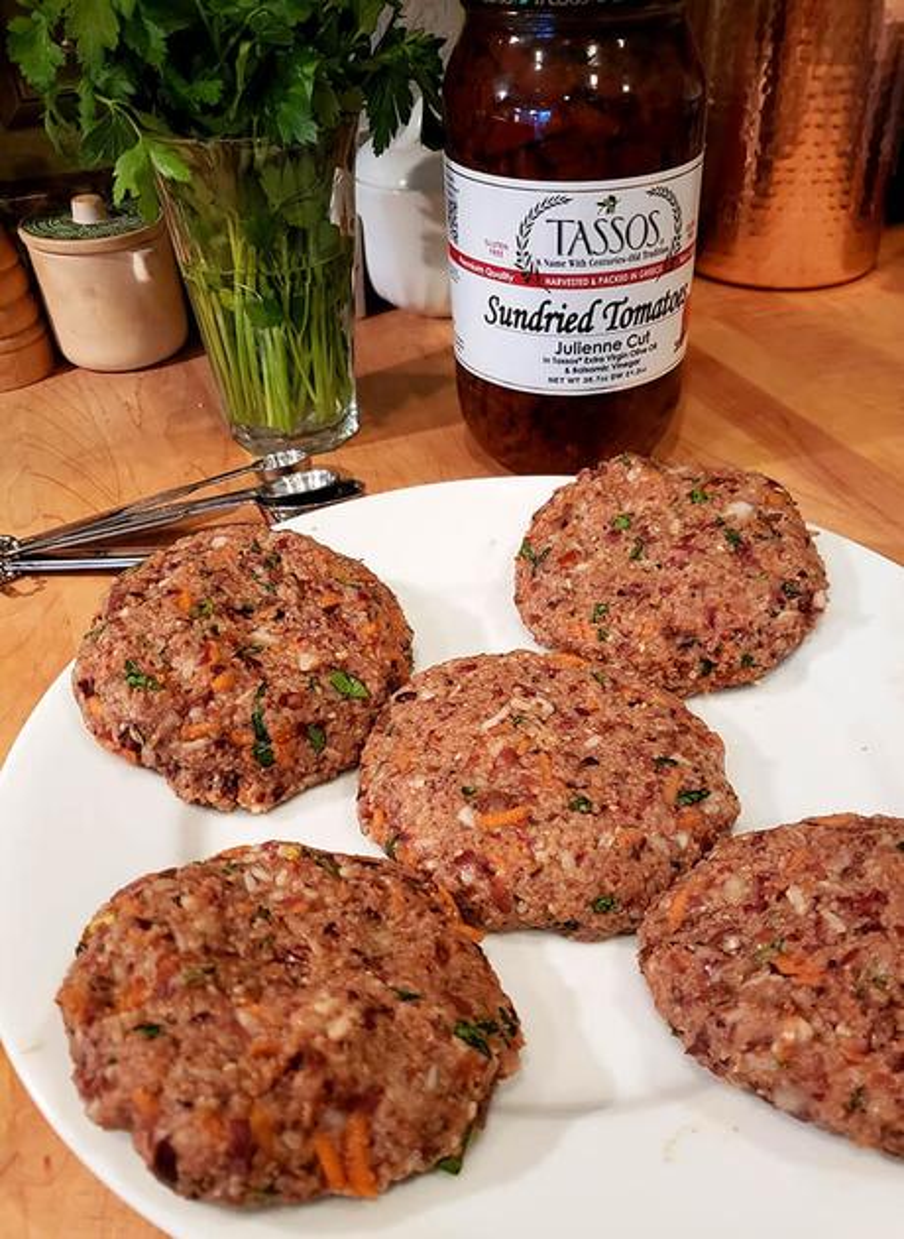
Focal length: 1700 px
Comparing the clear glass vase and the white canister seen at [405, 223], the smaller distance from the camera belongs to the clear glass vase.
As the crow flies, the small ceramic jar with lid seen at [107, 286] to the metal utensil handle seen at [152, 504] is 12.6 centimetres.
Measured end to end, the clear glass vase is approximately 11.6 centimetres.
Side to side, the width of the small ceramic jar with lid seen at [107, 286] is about 7.7 centimetres.
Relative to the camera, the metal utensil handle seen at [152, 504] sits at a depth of 66.6 centimetres.
